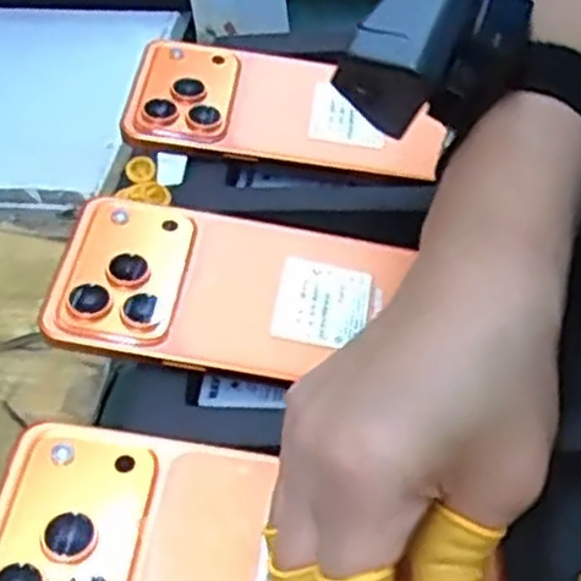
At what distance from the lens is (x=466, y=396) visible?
22.9cm

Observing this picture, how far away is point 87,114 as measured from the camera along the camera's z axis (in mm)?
641

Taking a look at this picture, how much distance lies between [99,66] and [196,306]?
1.303 feet

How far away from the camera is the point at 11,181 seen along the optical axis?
0.60m

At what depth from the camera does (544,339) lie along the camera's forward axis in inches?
9.48

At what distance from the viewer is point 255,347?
0.34 metres

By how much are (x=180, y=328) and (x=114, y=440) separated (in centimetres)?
5.6

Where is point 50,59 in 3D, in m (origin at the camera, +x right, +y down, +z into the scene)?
(-0.191, -0.185, 0.703)

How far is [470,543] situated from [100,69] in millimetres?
544

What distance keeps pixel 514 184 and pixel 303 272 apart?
129mm

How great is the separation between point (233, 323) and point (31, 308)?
0.23m

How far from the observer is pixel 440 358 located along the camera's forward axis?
0.23 meters

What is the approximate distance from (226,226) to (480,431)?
7.40 inches

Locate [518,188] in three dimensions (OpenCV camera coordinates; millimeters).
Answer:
(68, -30, 262)

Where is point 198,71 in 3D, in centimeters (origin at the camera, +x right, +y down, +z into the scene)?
(-4.7, -11.4, 45.6)

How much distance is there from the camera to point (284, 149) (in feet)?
1.40

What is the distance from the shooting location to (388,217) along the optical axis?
15.62 inches

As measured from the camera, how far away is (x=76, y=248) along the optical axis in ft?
1.21
